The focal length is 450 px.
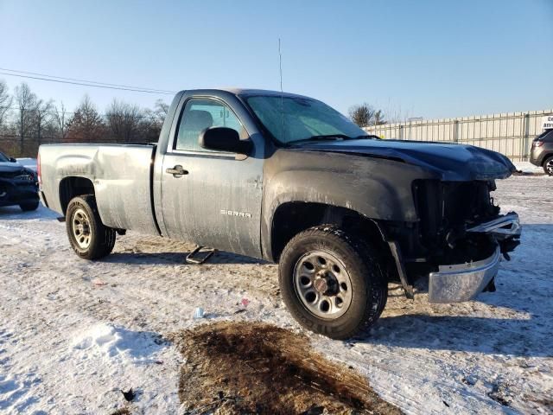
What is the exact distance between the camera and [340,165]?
10.7 ft

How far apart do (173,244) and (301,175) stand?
3.55 m

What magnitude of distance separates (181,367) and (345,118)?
3.18m

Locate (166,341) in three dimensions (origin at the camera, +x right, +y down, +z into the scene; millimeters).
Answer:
(-809, 981, 3301)

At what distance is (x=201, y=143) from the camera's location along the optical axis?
3.74 m

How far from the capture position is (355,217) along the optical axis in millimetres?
3578

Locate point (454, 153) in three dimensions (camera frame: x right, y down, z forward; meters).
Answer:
(1.33, -0.40, 3.34)

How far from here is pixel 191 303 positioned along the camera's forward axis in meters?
4.09

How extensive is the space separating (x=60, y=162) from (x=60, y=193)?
41cm

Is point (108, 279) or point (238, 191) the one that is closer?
point (238, 191)

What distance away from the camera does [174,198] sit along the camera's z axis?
4.42m

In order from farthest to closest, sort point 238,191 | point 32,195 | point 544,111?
point 544,111 → point 32,195 → point 238,191

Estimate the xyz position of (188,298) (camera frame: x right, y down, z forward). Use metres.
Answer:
(-0.82, 0.85, 4.20)

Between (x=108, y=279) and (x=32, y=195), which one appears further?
(x=32, y=195)

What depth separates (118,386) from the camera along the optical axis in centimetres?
268

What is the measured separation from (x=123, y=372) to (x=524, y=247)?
506cm

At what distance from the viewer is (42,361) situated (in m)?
2.97

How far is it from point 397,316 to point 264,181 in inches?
62.8

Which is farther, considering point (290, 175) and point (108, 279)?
point (108, 279)

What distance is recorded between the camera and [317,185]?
3.36 m

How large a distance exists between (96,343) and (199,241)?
145 cm

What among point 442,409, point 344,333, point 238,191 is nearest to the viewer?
point 442,409

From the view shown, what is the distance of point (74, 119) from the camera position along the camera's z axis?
150ft
